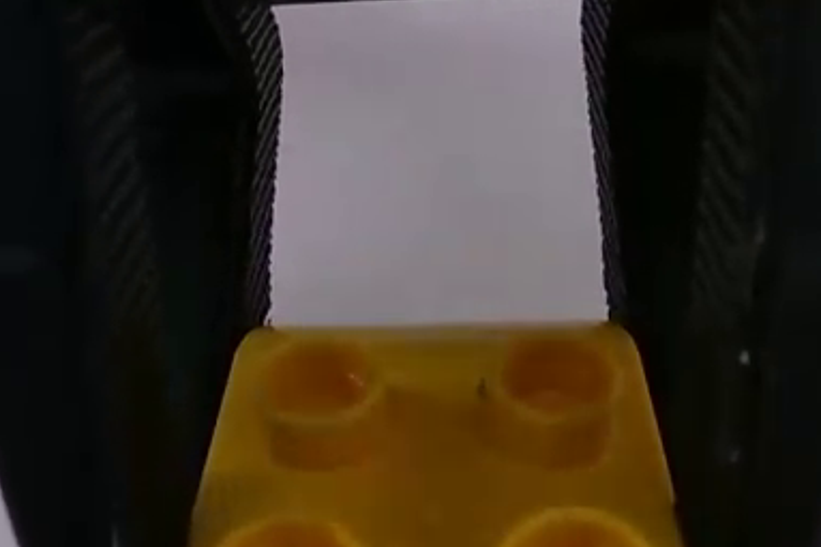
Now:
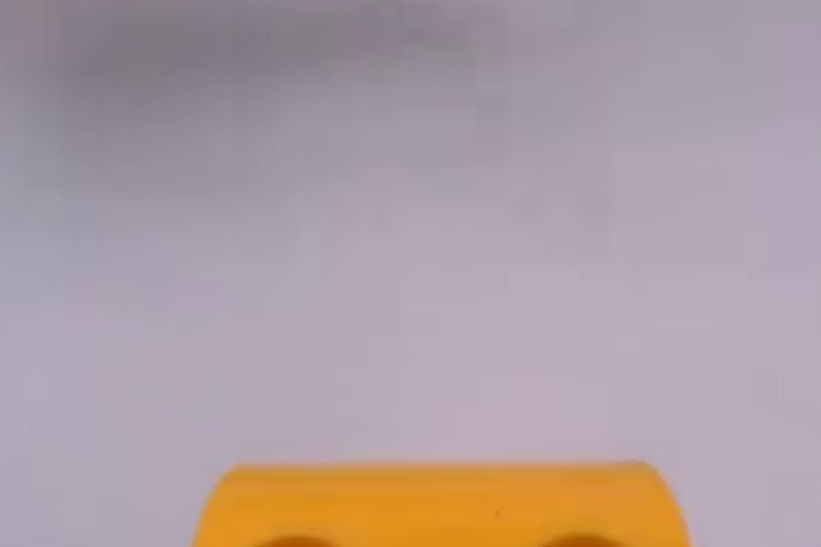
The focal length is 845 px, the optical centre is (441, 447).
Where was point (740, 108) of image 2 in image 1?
out of view
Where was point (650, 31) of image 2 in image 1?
out of view
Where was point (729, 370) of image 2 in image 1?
out of view
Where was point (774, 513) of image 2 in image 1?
out of view
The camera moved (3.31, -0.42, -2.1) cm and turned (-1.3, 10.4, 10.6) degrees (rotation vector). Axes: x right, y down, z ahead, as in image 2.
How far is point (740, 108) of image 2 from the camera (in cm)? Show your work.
Match in image 1: out of view, so can't triangulate
Depth by eye ~ 25.1 cm
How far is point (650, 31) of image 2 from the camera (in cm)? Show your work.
Match in image 1: out of view, so can't triangulate
Depth by eye ~ 28.8 cm
